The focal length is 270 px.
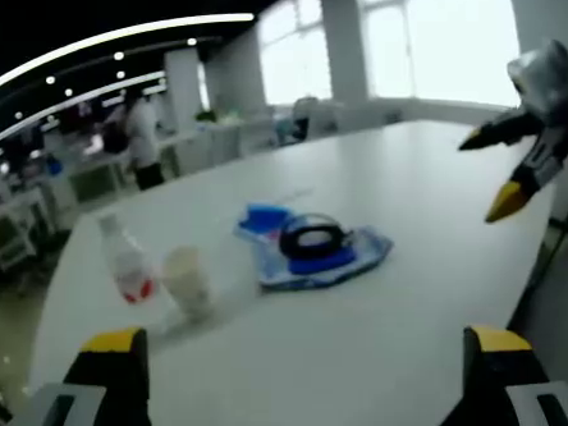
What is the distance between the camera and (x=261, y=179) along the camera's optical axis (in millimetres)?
896

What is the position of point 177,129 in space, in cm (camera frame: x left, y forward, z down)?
(231.3, 534.7, -178.3)

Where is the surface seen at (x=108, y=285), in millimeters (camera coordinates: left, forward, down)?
(349, 440, 140)

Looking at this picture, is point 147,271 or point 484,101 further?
point 484,101

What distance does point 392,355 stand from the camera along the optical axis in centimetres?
24.6

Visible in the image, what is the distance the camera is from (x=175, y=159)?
3.009m

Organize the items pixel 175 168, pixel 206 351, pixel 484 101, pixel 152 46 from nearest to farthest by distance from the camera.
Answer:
1. pixel 206 351
2. pixel 484 101
3. pixel 175 168
4. pixel 152 46

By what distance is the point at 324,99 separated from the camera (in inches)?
139.08

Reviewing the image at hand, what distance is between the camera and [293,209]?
2.098 feet

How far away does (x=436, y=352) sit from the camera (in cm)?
23.1

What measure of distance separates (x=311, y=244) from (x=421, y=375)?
28.8 cm

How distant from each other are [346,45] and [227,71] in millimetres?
3489

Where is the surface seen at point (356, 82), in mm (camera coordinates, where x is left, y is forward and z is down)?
(-846, 2922, -1577)

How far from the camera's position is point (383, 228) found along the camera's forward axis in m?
0.498

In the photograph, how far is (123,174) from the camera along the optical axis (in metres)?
1.999

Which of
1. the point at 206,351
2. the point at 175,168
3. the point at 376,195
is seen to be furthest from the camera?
the point at 175,168

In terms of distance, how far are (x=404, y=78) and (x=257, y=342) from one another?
9.493ft

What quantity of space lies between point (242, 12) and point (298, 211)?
17.632ft

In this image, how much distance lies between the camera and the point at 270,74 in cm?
433.9

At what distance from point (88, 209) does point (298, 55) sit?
11.351ft

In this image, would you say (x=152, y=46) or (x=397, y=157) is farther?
(x=152, y=46)

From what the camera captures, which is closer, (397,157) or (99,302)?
(99,302)

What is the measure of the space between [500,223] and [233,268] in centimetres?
53.2
